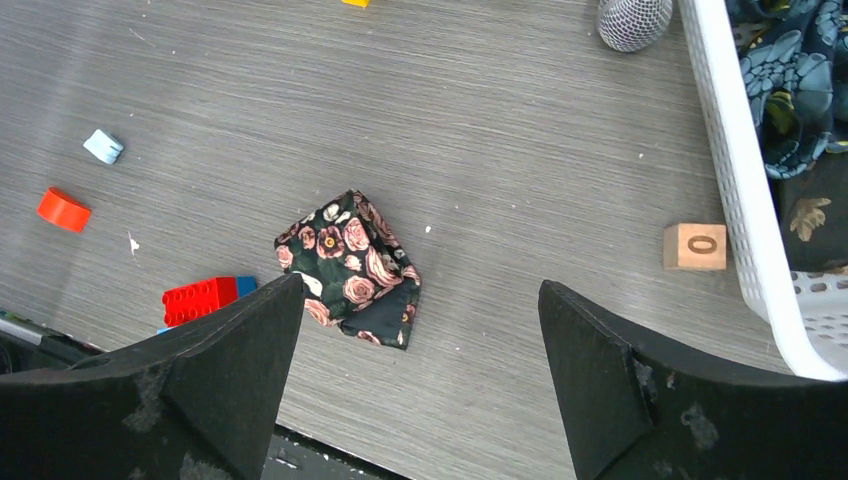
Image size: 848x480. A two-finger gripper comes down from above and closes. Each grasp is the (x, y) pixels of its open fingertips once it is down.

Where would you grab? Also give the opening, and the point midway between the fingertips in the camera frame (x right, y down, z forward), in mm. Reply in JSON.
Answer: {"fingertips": [[97, 166], [123, 130]], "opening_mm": 43, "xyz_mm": [-304, -89, 411]}

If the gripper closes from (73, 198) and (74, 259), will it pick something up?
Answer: No

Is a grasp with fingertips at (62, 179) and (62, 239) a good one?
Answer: Yes

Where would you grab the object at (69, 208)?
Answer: [[53, 231], [77, 188]]

